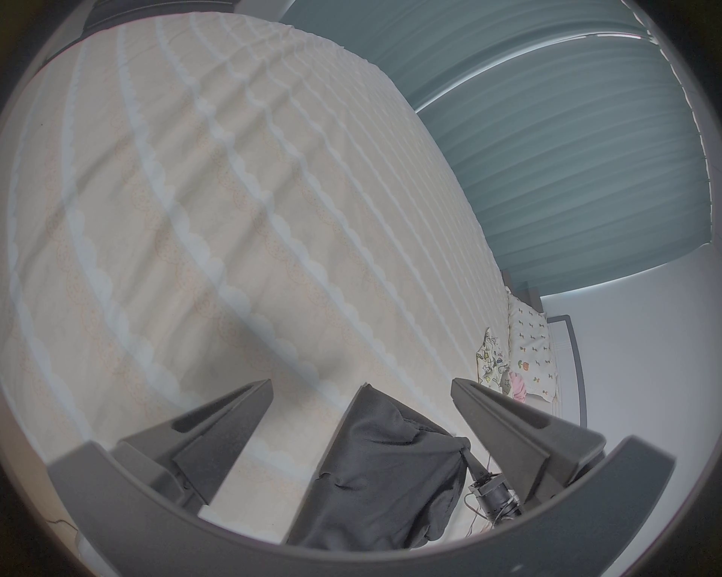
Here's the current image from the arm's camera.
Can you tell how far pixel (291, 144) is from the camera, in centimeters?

19.8 centimeters

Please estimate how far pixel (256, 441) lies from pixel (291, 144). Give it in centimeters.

30.5 centimeters

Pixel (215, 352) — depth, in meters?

0.114 meters

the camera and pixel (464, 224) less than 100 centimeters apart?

Yep

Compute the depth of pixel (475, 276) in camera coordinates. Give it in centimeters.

62.3 centimeters

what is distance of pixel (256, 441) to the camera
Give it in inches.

4.5 inches

